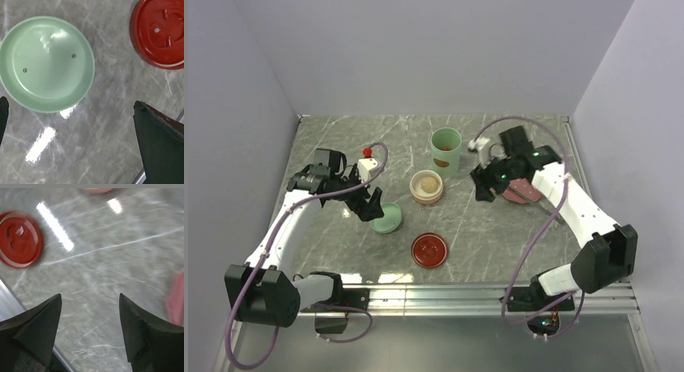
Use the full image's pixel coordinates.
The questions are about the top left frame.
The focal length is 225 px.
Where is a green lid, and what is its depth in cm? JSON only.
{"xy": [46, 64], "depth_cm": 28.1}
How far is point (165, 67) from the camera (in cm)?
31.3
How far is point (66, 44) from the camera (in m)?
0.267
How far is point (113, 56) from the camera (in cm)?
30.7
